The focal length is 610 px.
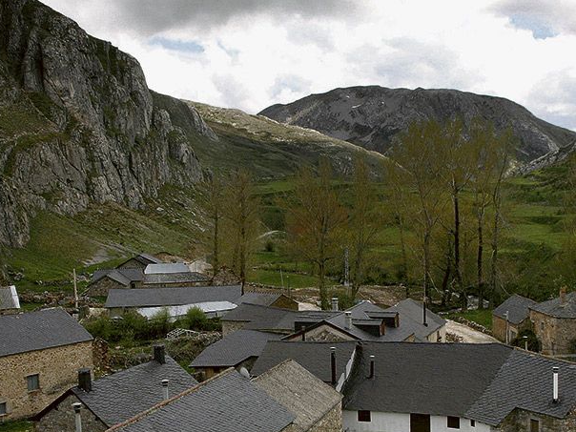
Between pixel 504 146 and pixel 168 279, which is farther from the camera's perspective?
pixel 168 279

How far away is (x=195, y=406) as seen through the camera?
18.9 meters

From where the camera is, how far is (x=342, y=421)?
27.1 m

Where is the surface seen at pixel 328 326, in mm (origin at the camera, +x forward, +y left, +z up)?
(35991, -2434, -6619)

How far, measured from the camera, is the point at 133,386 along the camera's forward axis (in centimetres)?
2344

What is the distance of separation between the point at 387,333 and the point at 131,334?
20.2 m

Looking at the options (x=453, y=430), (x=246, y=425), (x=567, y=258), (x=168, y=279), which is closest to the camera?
(x=246, y=425)

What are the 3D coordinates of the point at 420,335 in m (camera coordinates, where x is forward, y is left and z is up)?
(41.13, -9.05, -8.17)

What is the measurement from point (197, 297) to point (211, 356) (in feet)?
72.9

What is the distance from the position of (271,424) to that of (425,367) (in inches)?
439

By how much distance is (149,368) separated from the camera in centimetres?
2526

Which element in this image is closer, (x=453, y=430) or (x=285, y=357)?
(x=453, y=430)

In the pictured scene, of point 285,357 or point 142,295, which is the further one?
point 142,295

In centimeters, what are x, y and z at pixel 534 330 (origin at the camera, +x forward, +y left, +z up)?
(4660, -1915, -890)

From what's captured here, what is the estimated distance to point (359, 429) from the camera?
88.7 feet

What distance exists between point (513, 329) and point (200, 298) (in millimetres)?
28123

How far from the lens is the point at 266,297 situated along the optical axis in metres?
53.2

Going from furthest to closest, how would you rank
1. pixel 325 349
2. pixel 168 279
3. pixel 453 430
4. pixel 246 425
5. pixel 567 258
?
pixel 168 279, pixel 567 258, pixel 325 349, pixel 453 430, pixel 246 425

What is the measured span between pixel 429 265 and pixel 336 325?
2658cm

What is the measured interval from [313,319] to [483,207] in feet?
79.4

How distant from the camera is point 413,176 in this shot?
5712 centimetres

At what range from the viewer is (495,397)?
994 inches

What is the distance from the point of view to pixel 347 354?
2950 cm
